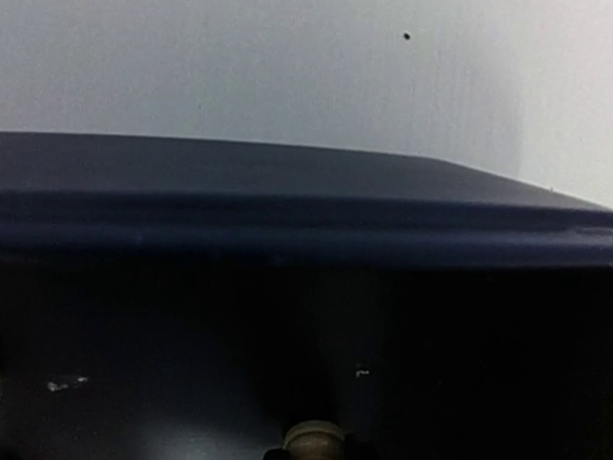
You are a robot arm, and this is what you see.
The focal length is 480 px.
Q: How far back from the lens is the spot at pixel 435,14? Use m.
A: That's 0.089 m.
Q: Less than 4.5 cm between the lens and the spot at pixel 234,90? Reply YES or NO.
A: NO.
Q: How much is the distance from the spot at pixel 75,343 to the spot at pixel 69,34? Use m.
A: Straight line: 0.058 m.
